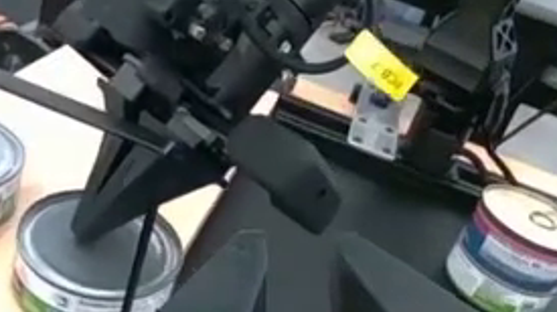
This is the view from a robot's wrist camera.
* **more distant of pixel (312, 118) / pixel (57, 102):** pixel (312, 118)
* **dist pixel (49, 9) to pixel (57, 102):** 2322 mm
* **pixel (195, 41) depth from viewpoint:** 310 mm
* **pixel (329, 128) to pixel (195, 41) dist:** 413 mm
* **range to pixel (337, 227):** 560 mm
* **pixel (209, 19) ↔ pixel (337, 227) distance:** 295 mm
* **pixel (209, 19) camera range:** 305 mm
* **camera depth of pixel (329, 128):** 712 mm
